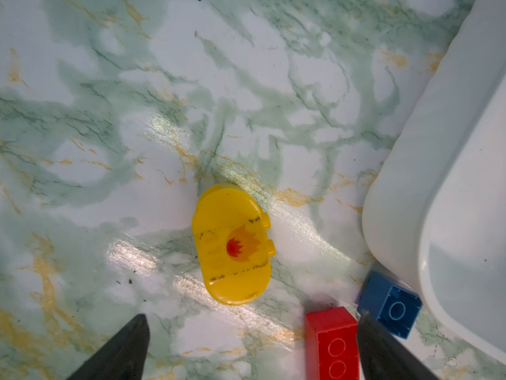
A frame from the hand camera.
So, the small blue lego near <392, 303> or the yellow lego near <231, 224>, which would you say is closer to the gripper's fingertips? Answer in JSON.
Answer:
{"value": "yellow lego"}
Do the jaws appear to the right of the red lego near <332, 352>? Answer in JSON.
Answer:
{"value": false}
The red lego near <332, 352> is the goal: which vertical direction on screen gets the yellow lego near <231, 224> there? Answer in JSON.
Answer:
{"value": "down"}
